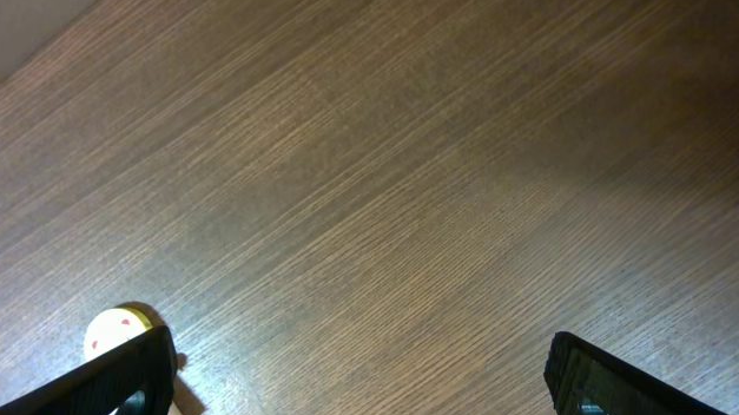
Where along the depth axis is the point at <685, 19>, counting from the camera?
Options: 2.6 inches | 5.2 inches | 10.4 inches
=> 10.4 inches
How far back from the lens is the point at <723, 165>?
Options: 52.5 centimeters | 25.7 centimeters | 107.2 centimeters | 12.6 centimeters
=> 25.7 centimeters
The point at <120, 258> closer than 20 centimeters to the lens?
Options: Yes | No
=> No
